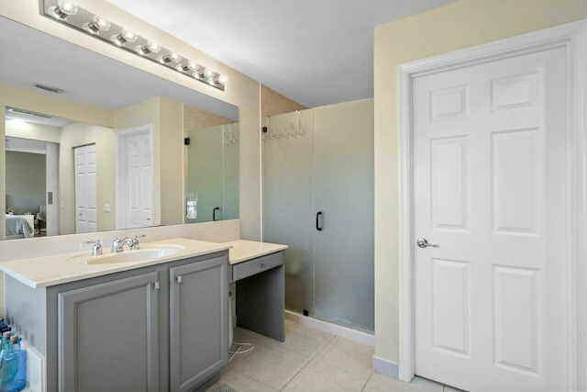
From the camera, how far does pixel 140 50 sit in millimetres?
1927

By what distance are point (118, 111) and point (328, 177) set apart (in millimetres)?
1676

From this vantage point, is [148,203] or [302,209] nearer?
[148,203]

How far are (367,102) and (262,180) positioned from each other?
4.18 feet

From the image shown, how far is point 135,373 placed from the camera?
139 centimetres

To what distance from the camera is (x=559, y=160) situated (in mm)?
1534

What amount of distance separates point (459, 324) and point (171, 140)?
2.34 metres

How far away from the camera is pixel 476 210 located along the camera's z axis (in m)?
1.74

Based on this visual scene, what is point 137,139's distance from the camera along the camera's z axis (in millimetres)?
1938

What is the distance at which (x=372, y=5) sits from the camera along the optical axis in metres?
1.79

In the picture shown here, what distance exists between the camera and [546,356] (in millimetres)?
1566

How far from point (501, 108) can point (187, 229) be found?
2283 millimetres

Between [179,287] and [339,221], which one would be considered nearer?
[179,287]

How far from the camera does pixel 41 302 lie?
114 cm

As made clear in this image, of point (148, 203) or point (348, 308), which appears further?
point (348, 308)

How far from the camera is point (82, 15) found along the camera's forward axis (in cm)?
163

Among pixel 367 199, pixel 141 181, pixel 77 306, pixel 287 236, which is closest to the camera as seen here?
pixel 77 306

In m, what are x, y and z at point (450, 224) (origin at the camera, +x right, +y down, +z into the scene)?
(1.00, 0.18, 1.82)

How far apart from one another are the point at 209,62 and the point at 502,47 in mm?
2075

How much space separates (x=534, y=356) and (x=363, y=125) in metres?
1.86

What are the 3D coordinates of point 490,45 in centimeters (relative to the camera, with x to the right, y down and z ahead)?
(112, -86, 163)

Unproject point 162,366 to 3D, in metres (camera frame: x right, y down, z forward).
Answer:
(-0.69, 0.90, 1.51)

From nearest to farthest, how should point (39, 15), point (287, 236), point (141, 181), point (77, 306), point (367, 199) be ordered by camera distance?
point (77, 306) < point (39, 15) < point (141, 181) < point (367, 199) < point (287, 236)
